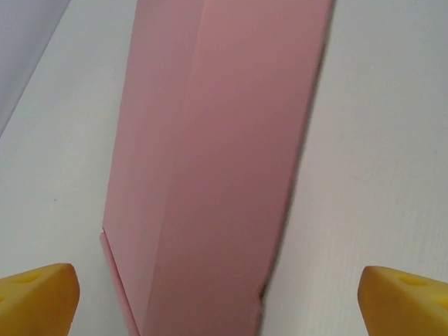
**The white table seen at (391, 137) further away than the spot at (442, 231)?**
yes

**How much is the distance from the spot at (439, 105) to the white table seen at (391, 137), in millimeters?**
40 mm

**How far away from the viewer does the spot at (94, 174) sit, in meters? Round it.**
0.33 m

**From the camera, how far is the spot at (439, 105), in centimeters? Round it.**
22 cm

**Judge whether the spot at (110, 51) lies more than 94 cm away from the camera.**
no

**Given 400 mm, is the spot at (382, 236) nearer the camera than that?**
yes

